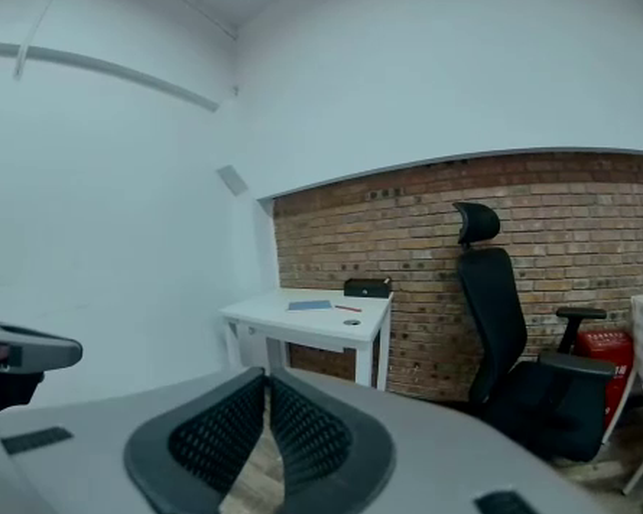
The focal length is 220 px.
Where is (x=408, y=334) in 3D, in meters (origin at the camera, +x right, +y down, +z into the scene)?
(0.521, 0.445, 1.250)

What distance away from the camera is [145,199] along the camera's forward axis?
0.873 meters

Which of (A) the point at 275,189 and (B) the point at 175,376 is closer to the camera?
(B) the point at 175,376

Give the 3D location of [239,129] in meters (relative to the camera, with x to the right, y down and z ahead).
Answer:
(-0.576, -0.972, 1.428)

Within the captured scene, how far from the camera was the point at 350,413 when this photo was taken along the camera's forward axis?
0.205ft

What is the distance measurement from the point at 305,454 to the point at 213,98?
1803 millimetres

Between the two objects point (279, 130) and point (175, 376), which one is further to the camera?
point (279, 130)

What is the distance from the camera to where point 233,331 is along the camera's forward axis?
1.102m

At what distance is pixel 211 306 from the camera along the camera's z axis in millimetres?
1224

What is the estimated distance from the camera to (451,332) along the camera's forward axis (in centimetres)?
114.3

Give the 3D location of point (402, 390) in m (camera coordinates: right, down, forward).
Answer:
(0.552, 0.843, 1.283)

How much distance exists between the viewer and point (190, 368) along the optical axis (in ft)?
3.413

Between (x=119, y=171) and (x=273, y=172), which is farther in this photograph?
(x=273, y=172)

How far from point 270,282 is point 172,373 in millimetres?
880

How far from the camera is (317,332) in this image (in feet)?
2.637

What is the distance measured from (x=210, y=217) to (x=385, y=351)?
4.459 ft

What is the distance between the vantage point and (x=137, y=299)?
0.816 metres

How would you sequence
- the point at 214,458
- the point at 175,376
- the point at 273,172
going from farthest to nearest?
the point at 273,172
the point at 175,376
the point at 214,458

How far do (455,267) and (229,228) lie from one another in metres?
1.389

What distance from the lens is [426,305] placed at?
119.4 cm

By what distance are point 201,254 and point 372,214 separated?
1046mm

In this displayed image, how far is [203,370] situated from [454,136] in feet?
6.129

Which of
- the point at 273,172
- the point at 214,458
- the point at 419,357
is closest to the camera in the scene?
the point at 214,458
